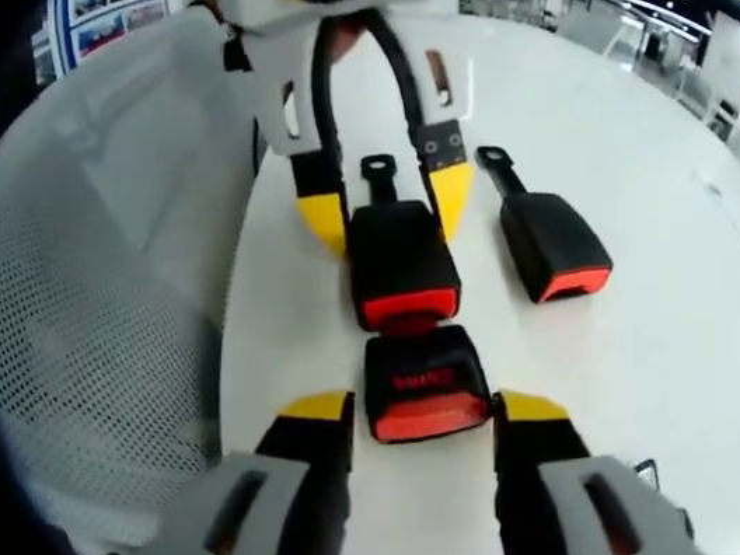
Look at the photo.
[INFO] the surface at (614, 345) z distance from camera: 12.7 cm
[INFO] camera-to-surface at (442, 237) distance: 15.0 cm
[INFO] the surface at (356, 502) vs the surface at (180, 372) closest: the surface at (356, 502)
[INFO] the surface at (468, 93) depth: 11.4 cm
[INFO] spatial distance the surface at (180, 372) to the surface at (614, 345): 25.6 cm
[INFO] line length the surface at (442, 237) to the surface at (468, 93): 7.5 cm
